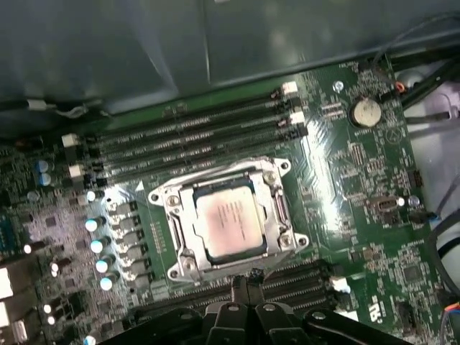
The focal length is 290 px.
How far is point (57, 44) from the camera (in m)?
0.109
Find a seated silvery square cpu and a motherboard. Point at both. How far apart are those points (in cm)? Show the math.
Seated silvery square cpu: at (227, 215), depth ≈ 19.7 cm
Motherboard: at (286, 176), depth ≈ 20.7 cm
Difference across the image ≈ 5.0 cm
Depth difference = 20.7 - 19.7 = 1.0 cm
Distance = √(difference across the image² + depth difference²) = √(5.0² + 1.0²) = 5.1 cm
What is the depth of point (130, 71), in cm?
14.7
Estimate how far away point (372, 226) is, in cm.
21.0
